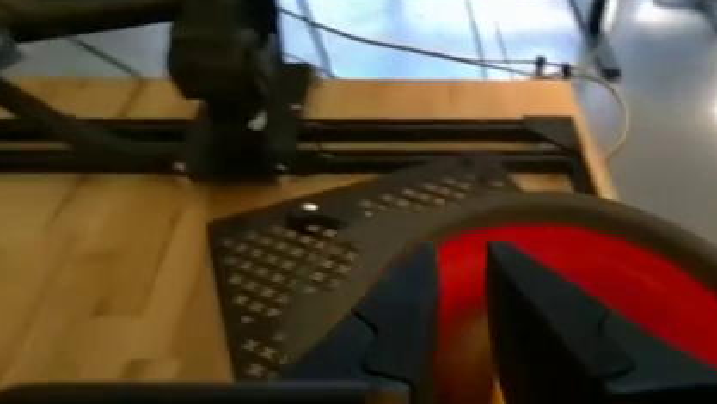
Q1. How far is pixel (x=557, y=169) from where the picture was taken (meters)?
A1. 0.585 m

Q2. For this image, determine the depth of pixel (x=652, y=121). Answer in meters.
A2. 2.013 m

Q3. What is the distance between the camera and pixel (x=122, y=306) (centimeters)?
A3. 51.2 cm

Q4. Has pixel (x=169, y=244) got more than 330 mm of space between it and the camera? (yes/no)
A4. yes

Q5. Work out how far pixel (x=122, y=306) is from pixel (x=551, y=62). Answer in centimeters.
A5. 220.9 cm

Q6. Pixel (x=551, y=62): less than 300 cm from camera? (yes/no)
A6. yes

